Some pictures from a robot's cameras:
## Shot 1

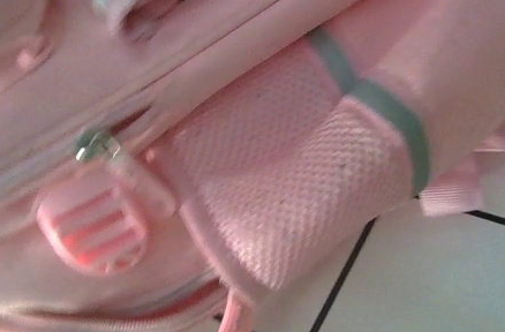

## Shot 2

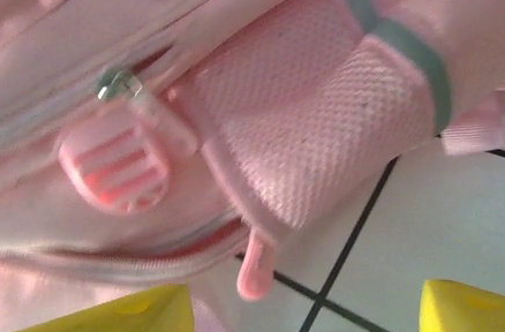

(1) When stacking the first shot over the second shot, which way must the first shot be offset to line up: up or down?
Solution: Up.
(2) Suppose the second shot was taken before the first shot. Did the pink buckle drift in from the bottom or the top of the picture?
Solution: The top.
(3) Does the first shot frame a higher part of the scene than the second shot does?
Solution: Yes.
